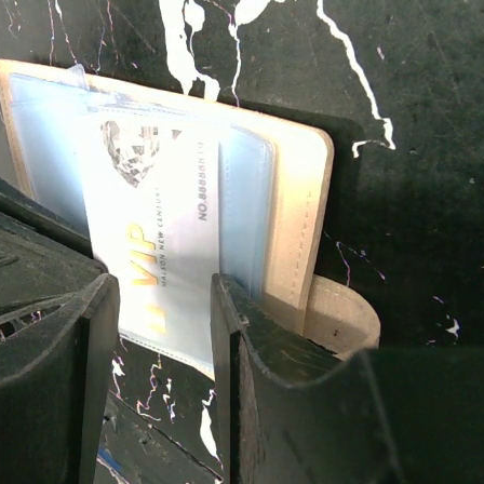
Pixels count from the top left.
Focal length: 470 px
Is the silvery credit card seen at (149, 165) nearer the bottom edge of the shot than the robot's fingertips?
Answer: No
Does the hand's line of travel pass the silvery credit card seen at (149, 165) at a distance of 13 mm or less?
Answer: No
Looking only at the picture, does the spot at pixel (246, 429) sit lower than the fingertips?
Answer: Yes
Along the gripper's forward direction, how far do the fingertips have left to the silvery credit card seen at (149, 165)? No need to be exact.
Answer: ~1 in
